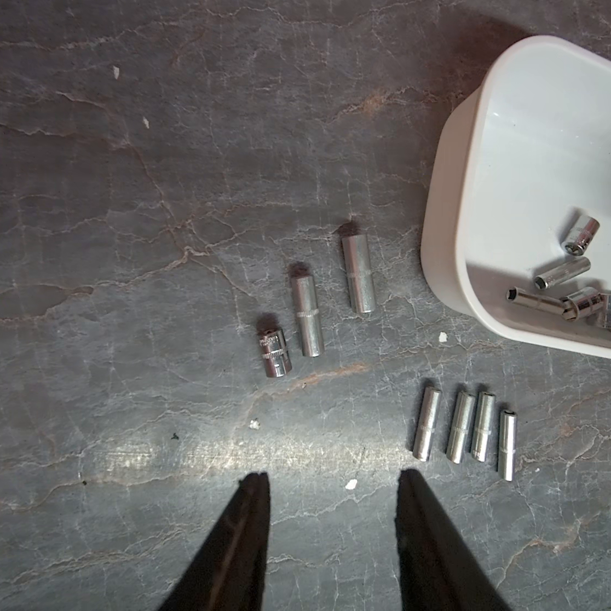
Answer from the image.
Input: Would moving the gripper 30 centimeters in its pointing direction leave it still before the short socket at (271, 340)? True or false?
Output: false
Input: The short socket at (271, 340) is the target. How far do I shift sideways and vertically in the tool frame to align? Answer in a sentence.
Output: To line the gripper up with the short socket at (271, 340) in its own frame, it should move 3.6 centimeters left and 4.4 centimeters down.
